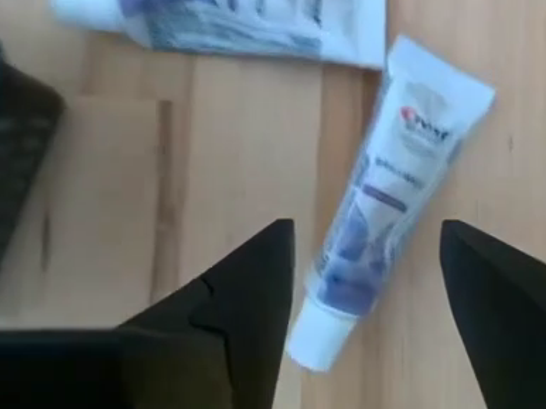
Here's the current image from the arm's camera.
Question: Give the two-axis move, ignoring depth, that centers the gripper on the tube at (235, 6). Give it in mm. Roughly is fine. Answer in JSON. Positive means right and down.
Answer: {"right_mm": -38, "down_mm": -53}

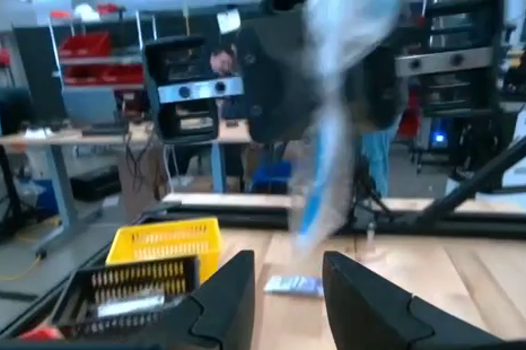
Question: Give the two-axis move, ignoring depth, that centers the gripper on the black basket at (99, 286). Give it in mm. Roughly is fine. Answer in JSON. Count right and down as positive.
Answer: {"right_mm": -210, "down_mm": 197}

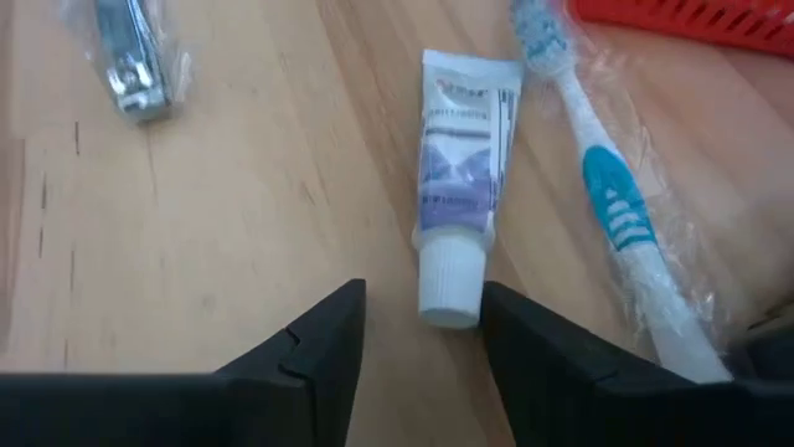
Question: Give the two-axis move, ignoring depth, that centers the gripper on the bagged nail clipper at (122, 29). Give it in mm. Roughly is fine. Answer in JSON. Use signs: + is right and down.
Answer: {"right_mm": -108, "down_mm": -71}

